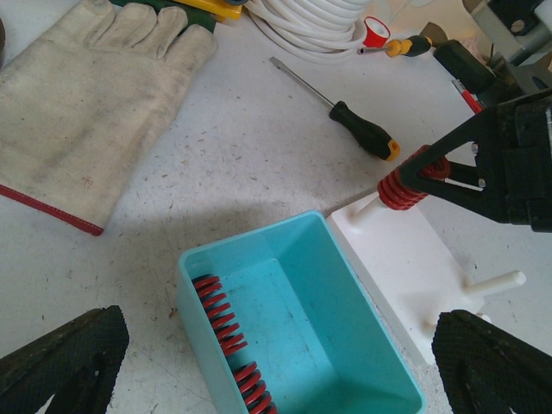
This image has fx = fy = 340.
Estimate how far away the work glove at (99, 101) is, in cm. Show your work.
Physical size ≈ 13.4 cm
Opposite edges: (20, 54), (158, 137)
Size in pixels = sqrt((158 - 20)^2 + (137 - 54)^2) = 161 px
Depth = focal length * physical size / size in pixels = 340 * 13.4 / 161 = 28.3 cm
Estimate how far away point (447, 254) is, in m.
0.371
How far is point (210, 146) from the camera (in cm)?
32.4
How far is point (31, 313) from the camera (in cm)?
20.5
